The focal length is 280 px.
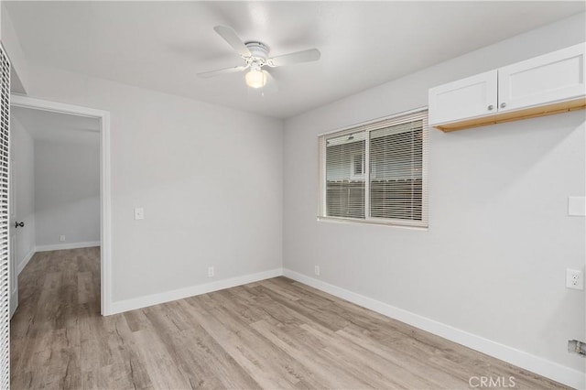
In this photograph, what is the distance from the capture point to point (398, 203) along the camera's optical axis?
307 centimetres

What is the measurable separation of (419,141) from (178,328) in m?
3.07

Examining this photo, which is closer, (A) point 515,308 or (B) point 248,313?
(A) point 515,308

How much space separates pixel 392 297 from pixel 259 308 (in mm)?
1494

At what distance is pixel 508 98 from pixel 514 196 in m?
0.76

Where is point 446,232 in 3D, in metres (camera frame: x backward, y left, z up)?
(-2.64, -1.42, -0.34)

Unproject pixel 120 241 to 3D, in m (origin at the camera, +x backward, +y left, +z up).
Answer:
(-3.20, 1.95, -0.52)

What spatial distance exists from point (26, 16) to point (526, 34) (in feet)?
12.0

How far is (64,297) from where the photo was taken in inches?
144

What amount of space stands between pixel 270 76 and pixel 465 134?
1831mm

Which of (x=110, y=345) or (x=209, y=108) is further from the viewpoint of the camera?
(x=209, y=108)

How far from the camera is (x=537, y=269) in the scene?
6.93 feet

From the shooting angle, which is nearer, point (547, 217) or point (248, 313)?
point (547, 217)

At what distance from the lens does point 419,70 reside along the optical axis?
110 inches

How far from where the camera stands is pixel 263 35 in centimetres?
219

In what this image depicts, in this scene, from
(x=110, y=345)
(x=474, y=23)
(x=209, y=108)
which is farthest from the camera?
(x=209, y=108)

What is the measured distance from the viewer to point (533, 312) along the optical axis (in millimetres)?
2135

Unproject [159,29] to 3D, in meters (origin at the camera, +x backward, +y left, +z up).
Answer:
(-2.14, 1.01, 1.25)

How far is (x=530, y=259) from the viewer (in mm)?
2148

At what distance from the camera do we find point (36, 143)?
6.67 meters

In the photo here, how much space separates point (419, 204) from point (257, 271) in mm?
2587

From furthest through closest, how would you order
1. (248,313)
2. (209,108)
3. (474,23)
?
(209,108) > (248,313) > (474,23)

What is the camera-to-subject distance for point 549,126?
205 centimetres
